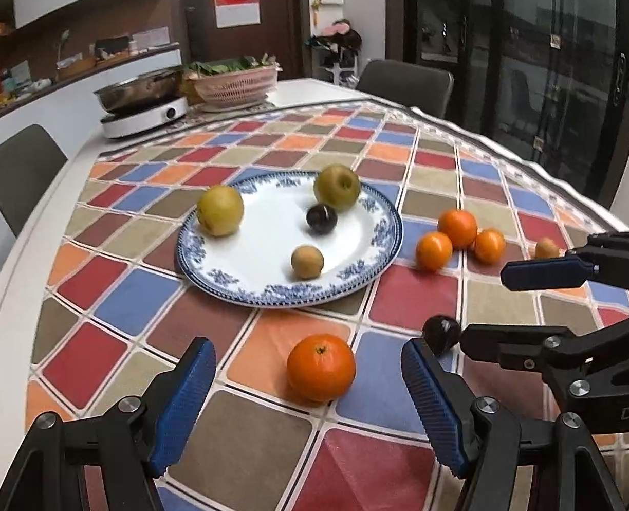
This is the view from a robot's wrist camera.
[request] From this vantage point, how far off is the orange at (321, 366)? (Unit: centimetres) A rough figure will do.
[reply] ~16 centimeters.
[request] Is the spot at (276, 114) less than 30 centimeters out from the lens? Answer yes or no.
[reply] No.
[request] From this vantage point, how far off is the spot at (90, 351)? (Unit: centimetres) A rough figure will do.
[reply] ~20 centimeters.
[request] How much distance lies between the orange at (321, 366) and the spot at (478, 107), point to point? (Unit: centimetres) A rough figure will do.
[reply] ~170 centimeters.
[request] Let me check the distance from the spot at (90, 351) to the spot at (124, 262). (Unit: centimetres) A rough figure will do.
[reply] ~11 centimeters.
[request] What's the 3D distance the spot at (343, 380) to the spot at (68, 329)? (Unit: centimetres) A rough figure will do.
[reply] ~24 centimeters.
